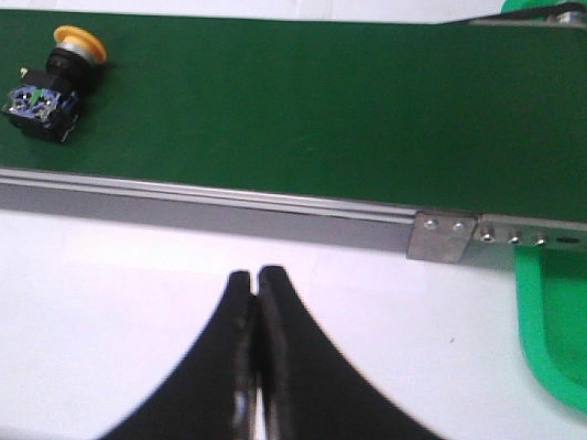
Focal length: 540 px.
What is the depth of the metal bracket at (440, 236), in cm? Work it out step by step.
True size ~ 3.4 cm
Edge pixels: (411, 233), (469, 239)
Size in pixels = sqrt((469 - 411)**2 + (239 - 233)**2) = 58 px
Depth = focal length * true size / size in pixels = 540 * 3.4 / 58 = 31.7 cm
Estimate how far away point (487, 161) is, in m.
0.32
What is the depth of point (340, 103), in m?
0.36
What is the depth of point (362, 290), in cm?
36.0
